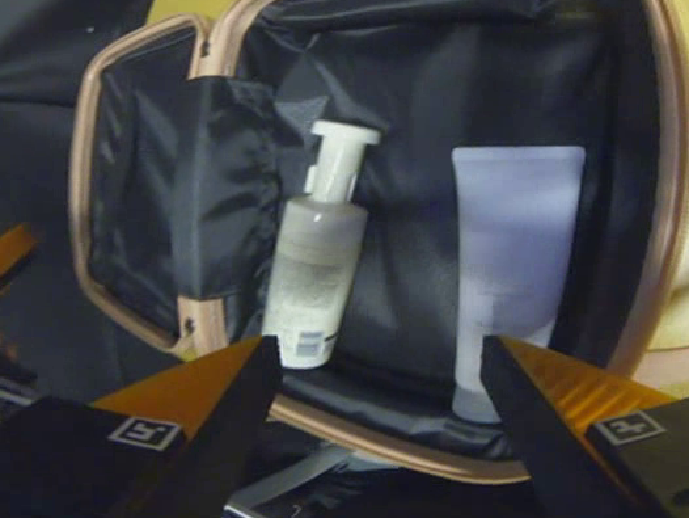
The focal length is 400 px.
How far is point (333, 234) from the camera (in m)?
0.221
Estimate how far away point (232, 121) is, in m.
0.225
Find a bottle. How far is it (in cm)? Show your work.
Location: (322, 224)
Edges: (277, 237), (359, 254)
Size in the image = √((359 − 277)² + (254 − 237)²) = 84 px
True size ≈ 4.8 cm
Depth = focal length × true size ÷ size in the image = 400 × 4.8 ÷ 84 = 22.9 cm
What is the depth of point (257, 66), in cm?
23.4
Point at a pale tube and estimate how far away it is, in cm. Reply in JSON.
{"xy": [515, 181], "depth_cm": 17.8}
